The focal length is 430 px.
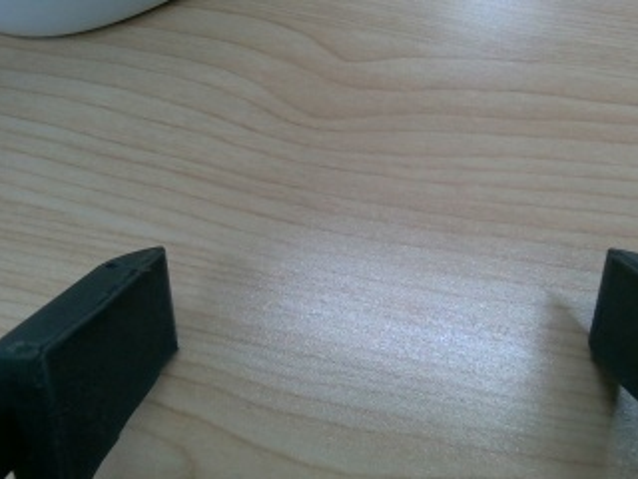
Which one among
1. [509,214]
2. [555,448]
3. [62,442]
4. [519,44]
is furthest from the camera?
[519,44]

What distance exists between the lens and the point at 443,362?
3.71 inches

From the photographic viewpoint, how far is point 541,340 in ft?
0.31

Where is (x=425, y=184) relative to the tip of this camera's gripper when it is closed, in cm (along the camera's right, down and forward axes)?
(1.4, -2.1, 0.3)

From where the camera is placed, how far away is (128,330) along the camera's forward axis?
7.2 cm

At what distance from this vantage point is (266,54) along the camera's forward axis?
140 millimetres

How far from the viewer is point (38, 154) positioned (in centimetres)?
12.6

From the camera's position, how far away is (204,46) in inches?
5.63

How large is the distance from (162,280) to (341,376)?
42 mm

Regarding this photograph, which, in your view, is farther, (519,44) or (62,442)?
(519,44)

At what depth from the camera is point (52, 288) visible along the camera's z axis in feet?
0.35

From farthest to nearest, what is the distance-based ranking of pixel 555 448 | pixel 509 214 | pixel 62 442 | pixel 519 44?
1. pixel 519 44
2. pixel 509 214
3. pixel 555 448
4. pixel 62 442

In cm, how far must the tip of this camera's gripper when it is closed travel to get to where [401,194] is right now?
2.0

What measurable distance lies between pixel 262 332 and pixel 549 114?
102 mm

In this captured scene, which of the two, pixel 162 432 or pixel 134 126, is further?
pixel 134 126

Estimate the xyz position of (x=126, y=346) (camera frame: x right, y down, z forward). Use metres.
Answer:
(-0.031, 0.017, 0.071)

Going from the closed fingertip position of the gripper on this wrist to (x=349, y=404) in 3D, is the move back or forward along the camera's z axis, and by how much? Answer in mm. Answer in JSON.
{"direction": "back", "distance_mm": 20}

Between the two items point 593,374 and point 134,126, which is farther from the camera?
point 134,126

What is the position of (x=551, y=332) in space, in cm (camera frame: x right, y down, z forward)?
(5.3, 2.1, 9.5)

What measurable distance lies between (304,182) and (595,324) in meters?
0.08

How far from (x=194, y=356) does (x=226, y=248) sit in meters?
0.03

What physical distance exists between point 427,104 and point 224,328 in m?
0.09

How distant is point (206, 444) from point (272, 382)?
0.02 m

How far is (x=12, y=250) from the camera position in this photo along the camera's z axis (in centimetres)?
11.2

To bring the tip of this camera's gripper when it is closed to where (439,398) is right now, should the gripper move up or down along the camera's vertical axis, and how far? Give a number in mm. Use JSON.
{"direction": "down", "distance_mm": 27}

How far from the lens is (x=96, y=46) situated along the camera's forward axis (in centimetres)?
14.5

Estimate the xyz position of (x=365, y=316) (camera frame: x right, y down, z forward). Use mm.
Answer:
(11, 18, 100)
